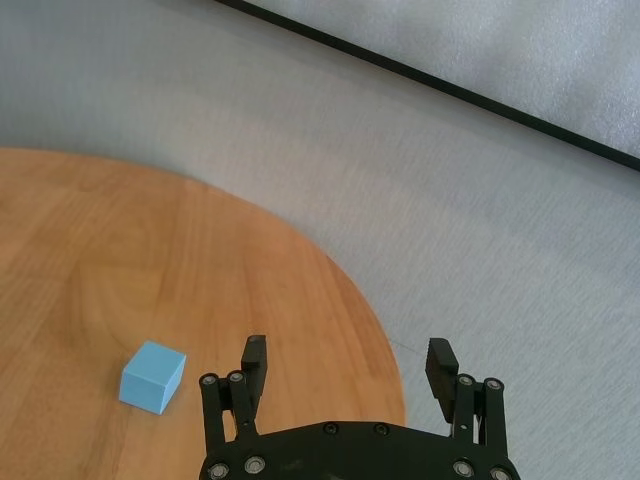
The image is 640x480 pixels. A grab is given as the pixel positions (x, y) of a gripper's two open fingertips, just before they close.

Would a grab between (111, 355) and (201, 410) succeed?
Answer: Yes

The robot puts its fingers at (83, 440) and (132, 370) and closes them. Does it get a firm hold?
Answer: No

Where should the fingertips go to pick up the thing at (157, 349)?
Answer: [[116, 371], [189, 399]]

